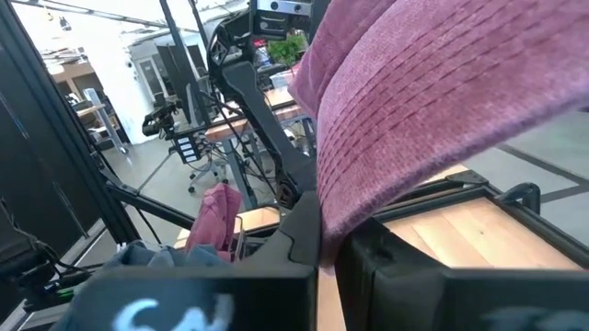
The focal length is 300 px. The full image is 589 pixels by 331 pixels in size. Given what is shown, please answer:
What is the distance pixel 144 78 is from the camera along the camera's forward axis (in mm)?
4714

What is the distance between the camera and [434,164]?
62 mm

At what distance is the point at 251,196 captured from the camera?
2.072 m

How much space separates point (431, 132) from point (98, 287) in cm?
6.4

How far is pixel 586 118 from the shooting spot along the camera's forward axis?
2.622m

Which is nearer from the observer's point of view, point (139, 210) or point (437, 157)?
point (437, 157)

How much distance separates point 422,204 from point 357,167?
59.6 centimetres

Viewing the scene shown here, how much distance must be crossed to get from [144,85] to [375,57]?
5414 mm

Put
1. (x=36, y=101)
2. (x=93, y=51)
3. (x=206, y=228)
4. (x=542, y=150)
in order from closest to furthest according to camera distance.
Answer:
(x=206, y=228) < (x=36, y=101) < (x=542, y=150) < (x=93, y=51)

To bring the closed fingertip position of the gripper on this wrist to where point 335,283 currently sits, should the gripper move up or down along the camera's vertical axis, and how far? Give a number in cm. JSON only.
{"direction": "down", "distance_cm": 18.2}

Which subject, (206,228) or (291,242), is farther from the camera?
(206,228)

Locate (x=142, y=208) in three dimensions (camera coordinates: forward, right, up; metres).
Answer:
(0.581, -0.295, -0.085)

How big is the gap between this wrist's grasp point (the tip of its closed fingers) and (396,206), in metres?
0.565

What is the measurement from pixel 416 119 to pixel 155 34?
544.7 cm

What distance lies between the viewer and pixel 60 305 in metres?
0.651

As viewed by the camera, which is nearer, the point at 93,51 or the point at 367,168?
the point at 367,168

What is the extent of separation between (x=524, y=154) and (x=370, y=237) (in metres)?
2.923

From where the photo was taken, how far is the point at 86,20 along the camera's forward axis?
4.301m

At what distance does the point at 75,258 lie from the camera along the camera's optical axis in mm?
2548

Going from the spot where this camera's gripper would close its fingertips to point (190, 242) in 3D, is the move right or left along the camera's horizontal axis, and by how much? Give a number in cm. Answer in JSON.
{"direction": "left", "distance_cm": 15.7}

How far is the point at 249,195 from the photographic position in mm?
2065

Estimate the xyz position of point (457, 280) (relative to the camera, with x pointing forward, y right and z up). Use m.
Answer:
(0.038, 0.021, -0.015)

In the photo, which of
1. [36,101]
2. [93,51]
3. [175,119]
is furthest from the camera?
[93,51]

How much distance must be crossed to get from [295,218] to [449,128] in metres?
0.046

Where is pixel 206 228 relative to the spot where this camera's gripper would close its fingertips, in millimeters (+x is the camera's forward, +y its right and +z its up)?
(327, -137, -74)

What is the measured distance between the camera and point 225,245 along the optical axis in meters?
0.470

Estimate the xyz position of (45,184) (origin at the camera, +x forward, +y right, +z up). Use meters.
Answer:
(2.509, -2.103, -0.165)
